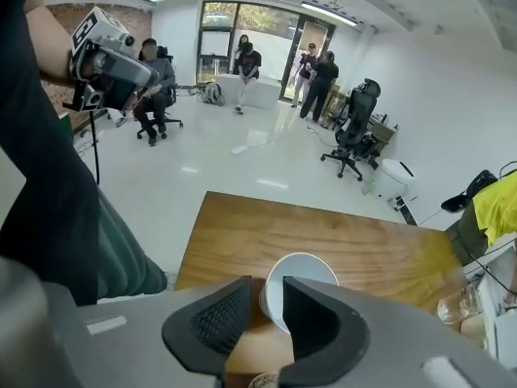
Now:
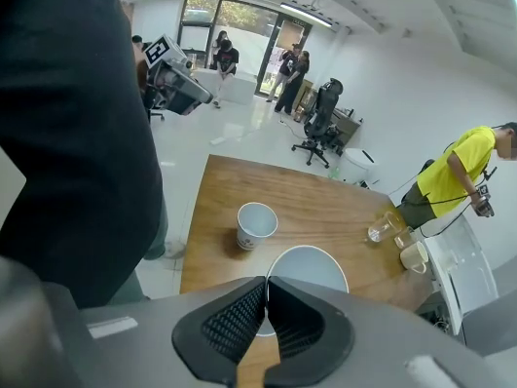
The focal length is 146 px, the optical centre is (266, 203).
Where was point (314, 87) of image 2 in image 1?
[342, 90]
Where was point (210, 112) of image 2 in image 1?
[233, 118]
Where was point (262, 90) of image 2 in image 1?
[286, 95]
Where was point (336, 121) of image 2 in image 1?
[370, 127]
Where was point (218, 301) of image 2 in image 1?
on the gripper
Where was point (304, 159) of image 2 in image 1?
[335, 170]
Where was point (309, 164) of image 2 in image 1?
[340, 176]
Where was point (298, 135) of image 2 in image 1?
[327, 144]
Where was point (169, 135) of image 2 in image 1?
[190, 143]
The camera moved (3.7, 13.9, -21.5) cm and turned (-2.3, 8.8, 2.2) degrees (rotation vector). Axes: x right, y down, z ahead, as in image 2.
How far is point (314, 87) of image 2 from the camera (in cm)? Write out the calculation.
Same point in image 1: (342, 90)
Lens distortion: too large to triangulate
Depth by eye: about 373.5 cm
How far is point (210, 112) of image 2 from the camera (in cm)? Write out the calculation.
Same point in image 1: (233, 118)
Lens distortion: too large to triangulate
Depth by eye: about 235.4 cm
